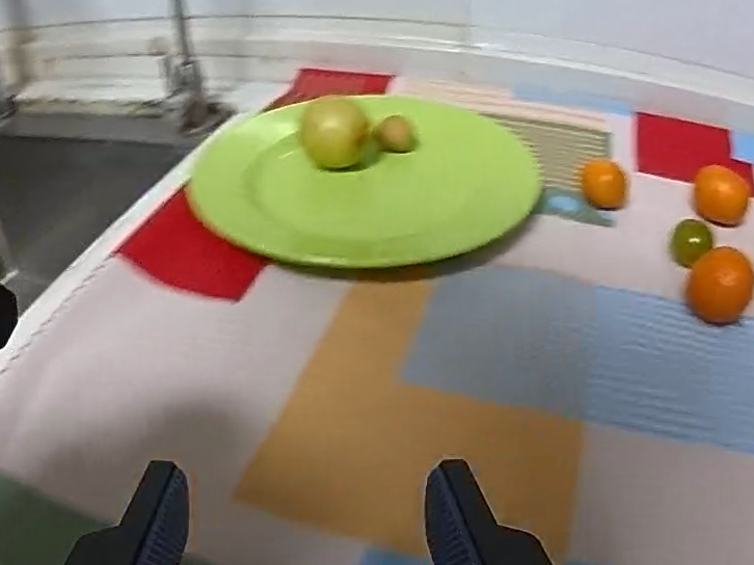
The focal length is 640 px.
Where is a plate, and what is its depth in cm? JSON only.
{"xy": [454, 203], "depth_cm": 38.0}
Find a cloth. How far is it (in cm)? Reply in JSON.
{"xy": [610, 400], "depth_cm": 26.1}
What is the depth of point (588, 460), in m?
0.238
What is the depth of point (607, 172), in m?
0.366
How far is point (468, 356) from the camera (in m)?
0.290
